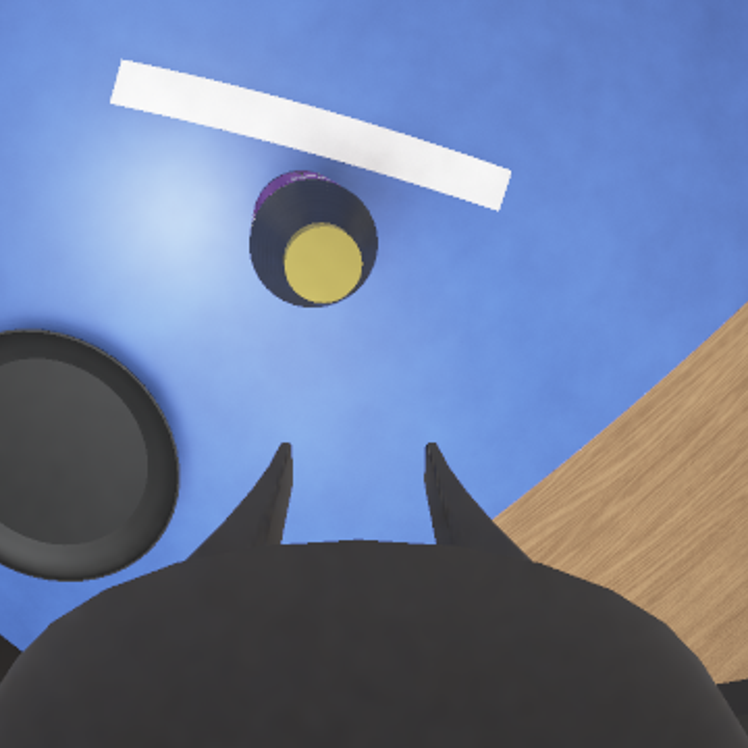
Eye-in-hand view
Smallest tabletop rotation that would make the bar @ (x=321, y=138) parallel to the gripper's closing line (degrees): 17°
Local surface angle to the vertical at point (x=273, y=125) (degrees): 90°
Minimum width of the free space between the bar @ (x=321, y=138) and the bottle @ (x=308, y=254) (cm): 1.1 cm
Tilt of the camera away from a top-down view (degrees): 21°
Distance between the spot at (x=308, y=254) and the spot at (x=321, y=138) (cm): 16.9 cm
